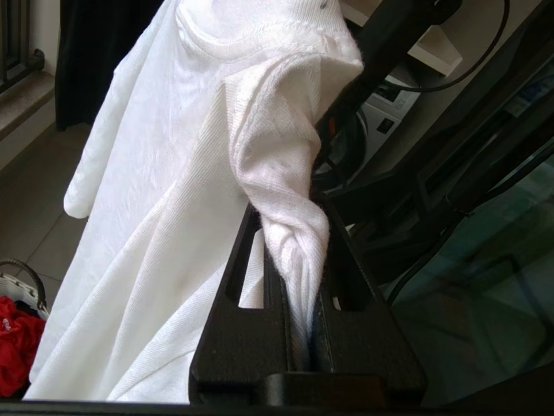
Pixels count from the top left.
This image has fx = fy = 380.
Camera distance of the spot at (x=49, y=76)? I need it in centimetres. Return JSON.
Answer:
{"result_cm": 138}
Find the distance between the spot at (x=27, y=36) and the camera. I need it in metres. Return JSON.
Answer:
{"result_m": 1.27}
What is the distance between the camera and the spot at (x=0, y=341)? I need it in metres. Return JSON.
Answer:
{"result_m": 0.70}
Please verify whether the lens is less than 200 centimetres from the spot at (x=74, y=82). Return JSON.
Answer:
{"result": true}
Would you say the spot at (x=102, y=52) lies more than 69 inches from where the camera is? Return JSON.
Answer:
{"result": false}
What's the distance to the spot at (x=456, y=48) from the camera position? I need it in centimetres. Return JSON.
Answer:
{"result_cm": 134}
